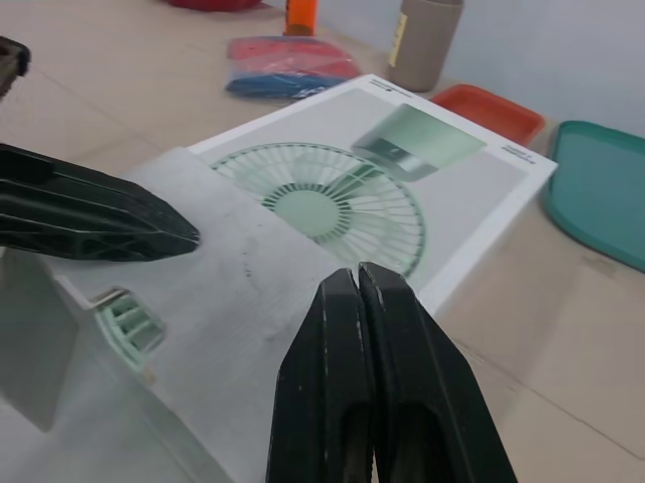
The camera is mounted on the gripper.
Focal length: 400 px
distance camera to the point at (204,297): 14.5cm
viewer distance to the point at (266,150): 21.0cm
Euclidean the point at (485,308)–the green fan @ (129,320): 20.4cm
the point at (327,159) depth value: 21.1cm
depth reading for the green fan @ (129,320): 13.5cm
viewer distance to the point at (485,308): 24.8cm
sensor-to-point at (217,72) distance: 45.2cm
